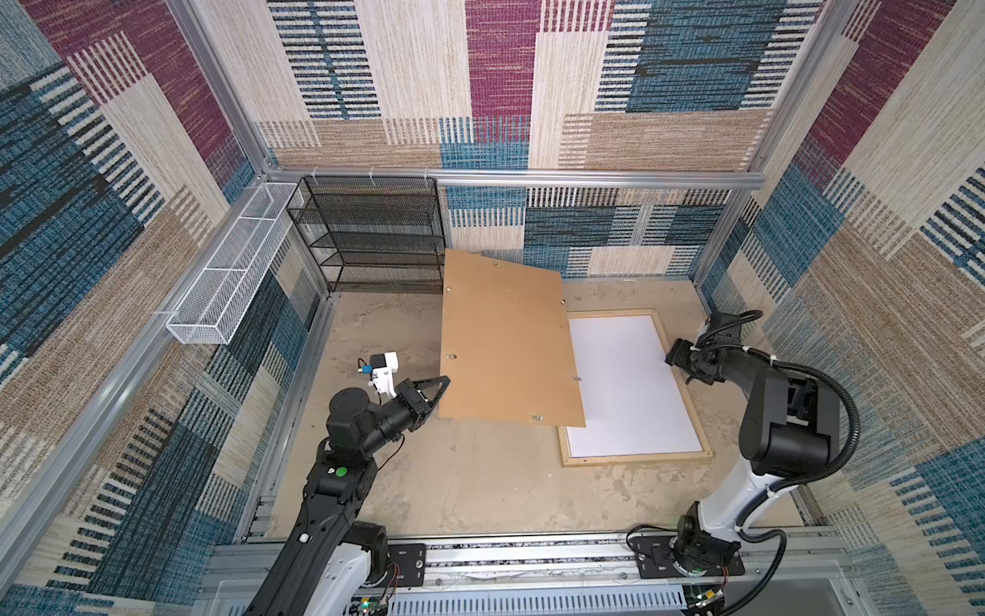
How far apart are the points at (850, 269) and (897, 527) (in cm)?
45.2
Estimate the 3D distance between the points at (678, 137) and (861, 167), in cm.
35.5
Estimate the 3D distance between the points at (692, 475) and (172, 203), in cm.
115.8
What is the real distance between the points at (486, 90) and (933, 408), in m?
0.961
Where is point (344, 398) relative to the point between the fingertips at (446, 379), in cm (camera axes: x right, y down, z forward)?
-13.2, 0.4, -15.8
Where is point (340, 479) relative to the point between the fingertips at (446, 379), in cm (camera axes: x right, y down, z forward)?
-12.8, 11.7, -18.0
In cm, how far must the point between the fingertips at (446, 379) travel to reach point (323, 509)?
29.2
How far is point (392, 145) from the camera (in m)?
0.920
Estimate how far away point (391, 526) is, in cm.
79.7
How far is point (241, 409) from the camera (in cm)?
86.3
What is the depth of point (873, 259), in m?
0.681
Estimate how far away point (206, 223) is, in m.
0.774
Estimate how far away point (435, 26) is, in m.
0.733
